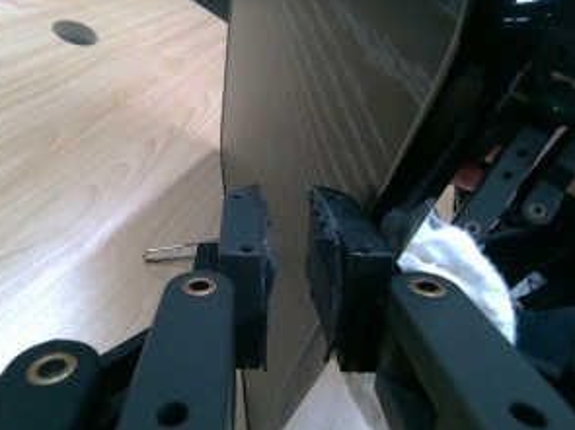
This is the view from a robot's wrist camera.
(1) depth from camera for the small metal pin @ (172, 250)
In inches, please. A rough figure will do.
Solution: 13 in
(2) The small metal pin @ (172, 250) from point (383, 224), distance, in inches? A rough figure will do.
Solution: 11 in
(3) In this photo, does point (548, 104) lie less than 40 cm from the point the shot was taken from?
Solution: yes
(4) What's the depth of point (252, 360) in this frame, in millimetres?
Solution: 86 mm
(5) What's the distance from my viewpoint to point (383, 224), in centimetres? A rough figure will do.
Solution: 10 cm
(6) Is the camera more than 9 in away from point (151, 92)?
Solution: yes
